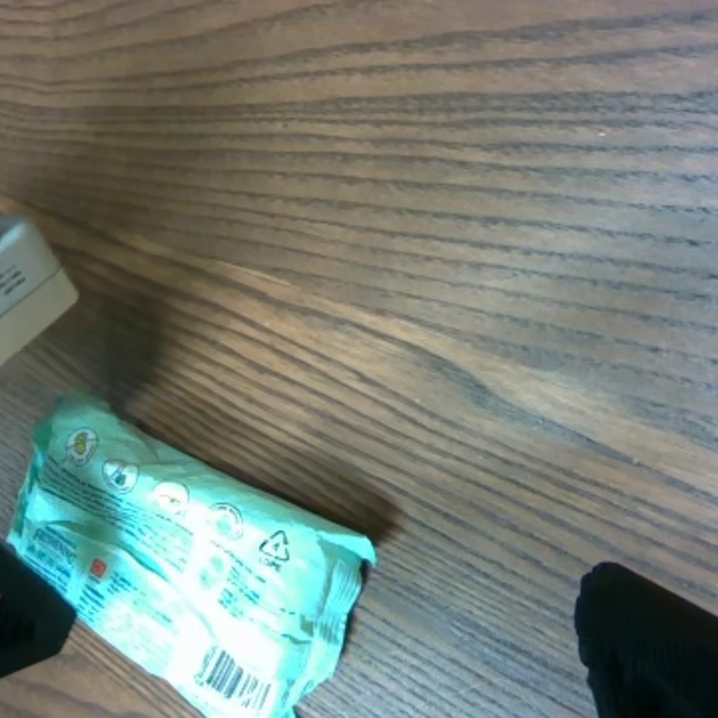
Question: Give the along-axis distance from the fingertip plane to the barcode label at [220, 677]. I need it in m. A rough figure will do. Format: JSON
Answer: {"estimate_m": 0.07}

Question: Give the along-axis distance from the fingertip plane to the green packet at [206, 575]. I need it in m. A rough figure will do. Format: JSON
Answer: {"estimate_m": 0.08}

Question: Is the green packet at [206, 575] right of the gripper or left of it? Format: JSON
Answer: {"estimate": "left"}

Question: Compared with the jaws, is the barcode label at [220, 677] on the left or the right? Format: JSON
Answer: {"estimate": "left"}

